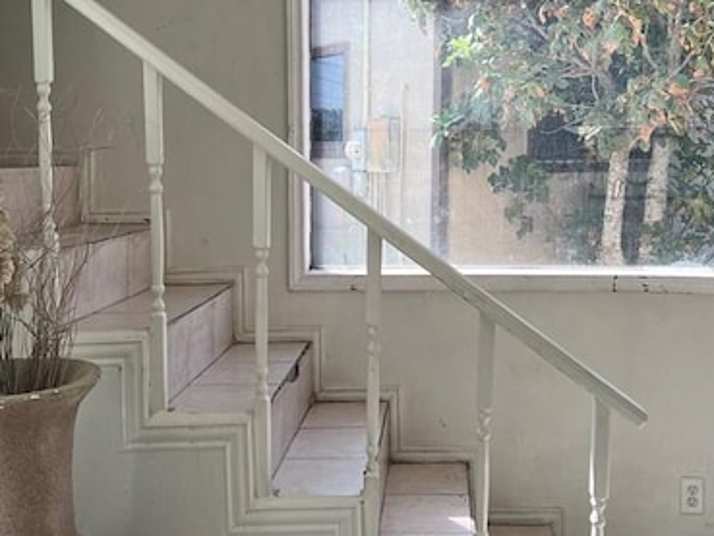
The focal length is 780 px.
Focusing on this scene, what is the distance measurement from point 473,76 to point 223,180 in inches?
35.9

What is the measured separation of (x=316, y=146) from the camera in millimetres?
2669

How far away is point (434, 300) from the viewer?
8.55 feet

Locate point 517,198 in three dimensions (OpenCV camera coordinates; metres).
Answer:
(0.55, -0.24, 2.66)

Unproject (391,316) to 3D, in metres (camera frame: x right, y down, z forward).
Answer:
(0.12, 0.16, 2.62)

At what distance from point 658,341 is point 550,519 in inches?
27.1

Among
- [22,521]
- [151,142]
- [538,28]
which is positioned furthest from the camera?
[538,28]

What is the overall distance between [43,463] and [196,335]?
2.66 feet

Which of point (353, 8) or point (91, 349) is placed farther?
point (353, 8)

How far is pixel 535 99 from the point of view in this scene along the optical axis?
2.60 m

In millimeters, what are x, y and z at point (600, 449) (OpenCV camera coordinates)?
(511, 379, 1673)

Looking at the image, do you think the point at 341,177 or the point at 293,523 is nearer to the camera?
the point at 293,523

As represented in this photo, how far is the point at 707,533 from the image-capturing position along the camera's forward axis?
2.63m

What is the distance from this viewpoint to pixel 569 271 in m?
2.61

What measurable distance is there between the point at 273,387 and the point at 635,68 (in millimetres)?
1577

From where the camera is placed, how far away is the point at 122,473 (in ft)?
5.77

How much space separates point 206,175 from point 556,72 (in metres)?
1.22

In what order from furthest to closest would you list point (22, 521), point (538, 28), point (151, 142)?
point (538, 28), point (151, 142), point (22, 521)

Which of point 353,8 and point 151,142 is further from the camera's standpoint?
point 353,8

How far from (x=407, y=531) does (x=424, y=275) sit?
0.83m

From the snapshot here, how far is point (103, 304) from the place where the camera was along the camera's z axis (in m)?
2.04

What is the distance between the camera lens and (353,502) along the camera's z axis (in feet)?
5.74

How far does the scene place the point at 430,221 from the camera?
2695 mm
